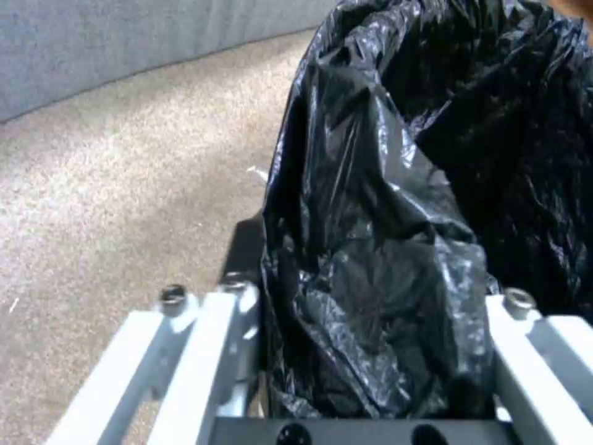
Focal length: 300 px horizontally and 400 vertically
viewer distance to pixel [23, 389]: 10 in
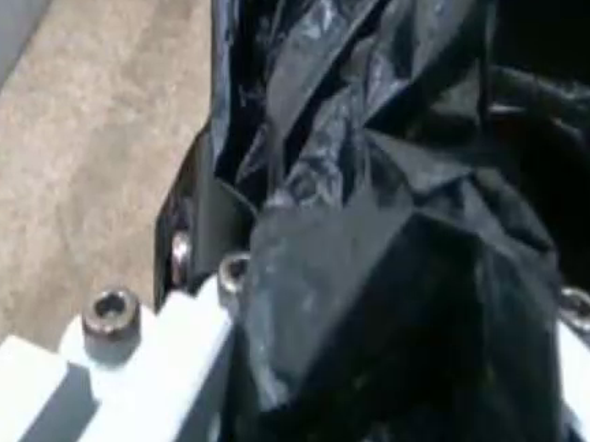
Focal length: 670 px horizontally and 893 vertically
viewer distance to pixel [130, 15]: 31 in
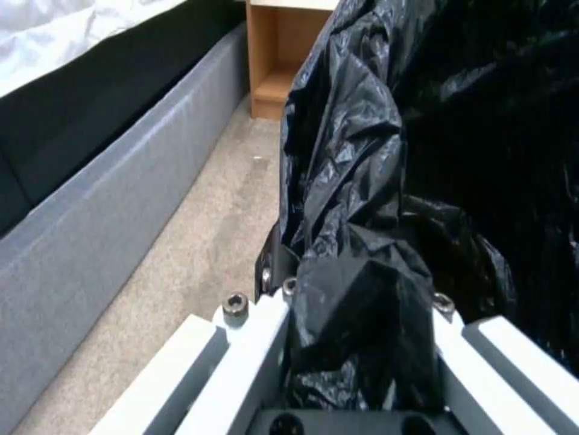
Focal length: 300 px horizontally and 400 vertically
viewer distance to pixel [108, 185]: 20 in
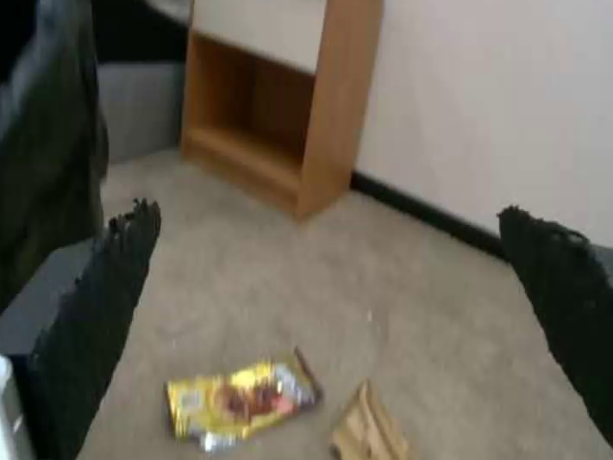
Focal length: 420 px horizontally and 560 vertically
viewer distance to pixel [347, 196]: 48 in
